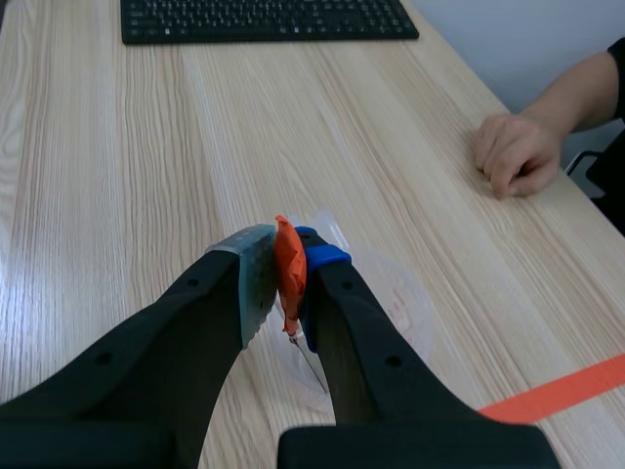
Prompt: The surface at (541,183) closer than the surface at (587,340)? (Y/N)
Response: N.

Prompt: What is the distance between the camera and the surface at (521,270)?
Response: Roughly 354 mm.

Prompt: depth of the surface at (230,140)
Response: Roughly 405 mm.

Prompt: Is the surface at (20,293) or the surface at (98,106) the nearer one?
Response: The surface at (20,293).

Prompt: Tell me the distance from the viewpoint to the surface at (190,96).
Response: Roughly 437 mm.

Prompt: Report the point-to-point distance between the surface at (190,96) and the surface at (587,340).
Response: Roughly 465 mm.

